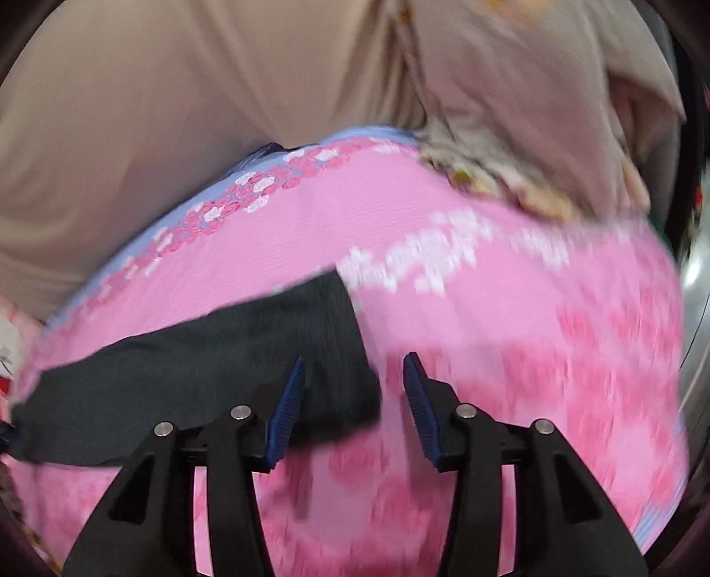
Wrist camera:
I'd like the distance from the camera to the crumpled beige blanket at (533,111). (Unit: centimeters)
21 cm
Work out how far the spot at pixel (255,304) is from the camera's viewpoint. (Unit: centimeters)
20 cm
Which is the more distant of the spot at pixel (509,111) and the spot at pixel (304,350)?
the spot at pixel (509,111)
